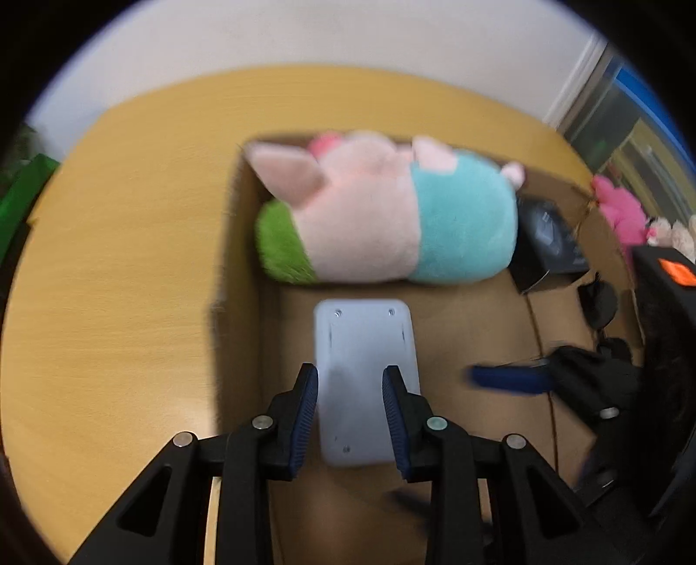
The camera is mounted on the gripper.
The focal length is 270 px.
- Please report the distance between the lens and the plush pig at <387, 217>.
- 16.4 centimetres
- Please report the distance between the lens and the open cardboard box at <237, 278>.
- 15.2 centimetres
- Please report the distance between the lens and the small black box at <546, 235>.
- 22.0 centimetres
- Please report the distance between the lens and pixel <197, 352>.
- 17.9 centimetres
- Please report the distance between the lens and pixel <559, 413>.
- 18.9 centimetres
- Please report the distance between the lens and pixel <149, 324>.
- 18.0 centimetres
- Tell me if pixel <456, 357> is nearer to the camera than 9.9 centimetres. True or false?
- False
